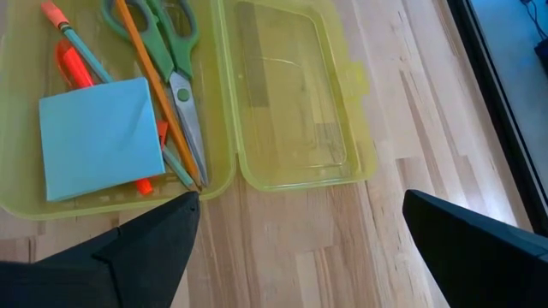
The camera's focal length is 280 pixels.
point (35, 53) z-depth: 21.2 cm
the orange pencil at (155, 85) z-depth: 22.4 cm
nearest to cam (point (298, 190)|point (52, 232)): point (52, 232)
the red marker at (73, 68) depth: 21.3 cm
